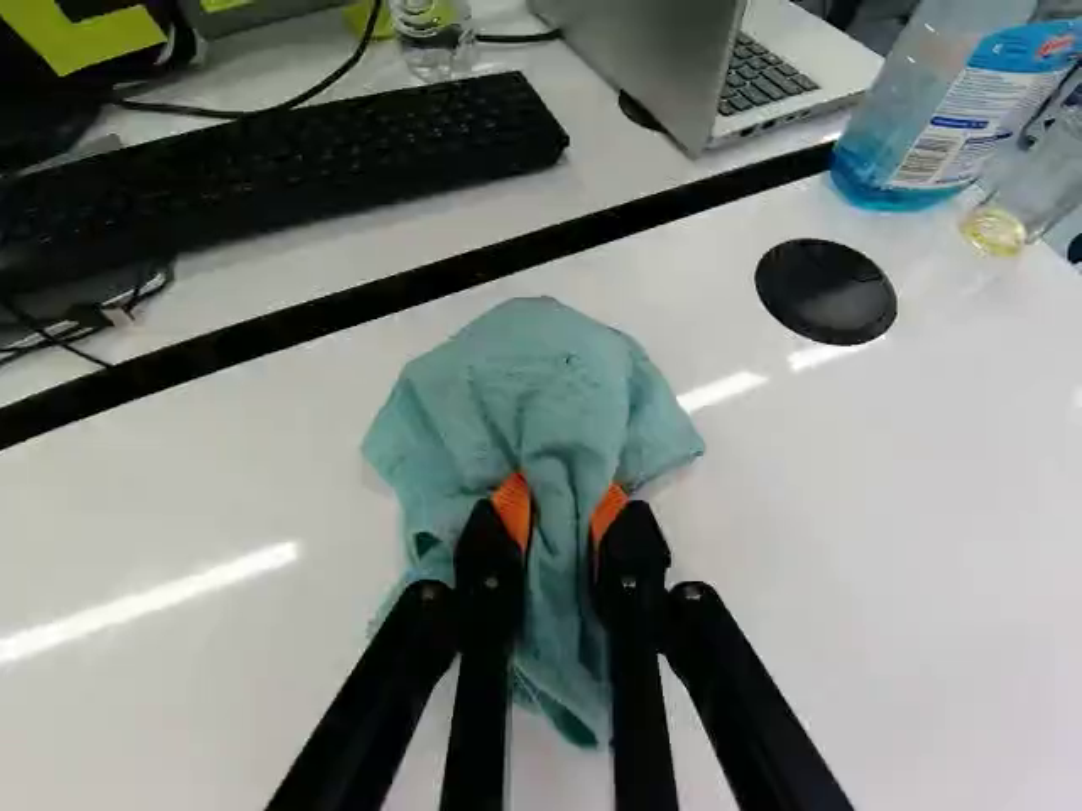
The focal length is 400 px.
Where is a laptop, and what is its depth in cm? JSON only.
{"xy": [692, 66], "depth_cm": 26.5}
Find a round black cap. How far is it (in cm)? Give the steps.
Position in the image: (827, 291)
Edges: (760, 258), (891, 324)
Size in pixels = √((891 − 760)² + (324 − 258)²) = 147 px
True size ≈ 9.2 cm
Distance = focal length × true size ÷ size in pixels = 400 × 9.2 ÷ 147 = 25.0 cm
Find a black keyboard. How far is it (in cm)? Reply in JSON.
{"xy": [288, 168], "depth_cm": 26.9}
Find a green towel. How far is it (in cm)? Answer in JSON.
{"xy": [541, 382], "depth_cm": 15.0}
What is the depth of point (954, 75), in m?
0.213
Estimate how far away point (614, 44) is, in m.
0.319
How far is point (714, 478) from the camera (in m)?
0.214
